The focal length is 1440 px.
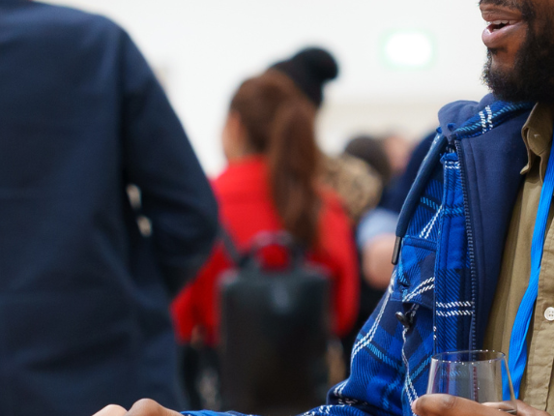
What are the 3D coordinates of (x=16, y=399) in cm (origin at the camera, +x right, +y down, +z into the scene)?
(-50, 37, 281)

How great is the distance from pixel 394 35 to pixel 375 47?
0.16 metres

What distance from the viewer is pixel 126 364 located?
9.52 feet

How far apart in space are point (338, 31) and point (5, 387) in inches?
291

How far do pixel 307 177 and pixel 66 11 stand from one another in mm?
1297

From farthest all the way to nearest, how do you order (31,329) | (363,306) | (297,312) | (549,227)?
(363,306) → (297,312) → (31,329) → (549,227)

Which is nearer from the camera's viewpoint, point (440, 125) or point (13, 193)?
point (440, 125)

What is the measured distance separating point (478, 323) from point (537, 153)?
22cm

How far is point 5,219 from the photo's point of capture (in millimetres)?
2835

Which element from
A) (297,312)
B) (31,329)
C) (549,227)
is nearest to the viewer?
(549,227)

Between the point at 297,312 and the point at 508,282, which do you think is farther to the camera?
the point at 297,312

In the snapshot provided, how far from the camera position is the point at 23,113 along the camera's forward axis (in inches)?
112

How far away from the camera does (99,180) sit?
290 cm

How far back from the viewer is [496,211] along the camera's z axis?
155cm

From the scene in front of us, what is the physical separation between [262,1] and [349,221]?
16.8ft

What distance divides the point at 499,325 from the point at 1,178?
59.6 inches

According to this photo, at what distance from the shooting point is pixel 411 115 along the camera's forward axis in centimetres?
1010

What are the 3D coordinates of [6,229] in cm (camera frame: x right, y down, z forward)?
(-53, 4, 284)

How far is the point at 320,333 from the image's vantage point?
391 centimetres

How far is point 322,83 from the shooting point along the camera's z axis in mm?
4541

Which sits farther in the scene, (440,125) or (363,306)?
(363,306)

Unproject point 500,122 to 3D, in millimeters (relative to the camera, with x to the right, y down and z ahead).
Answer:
(253, -97, 1627)

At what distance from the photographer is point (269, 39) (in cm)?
992
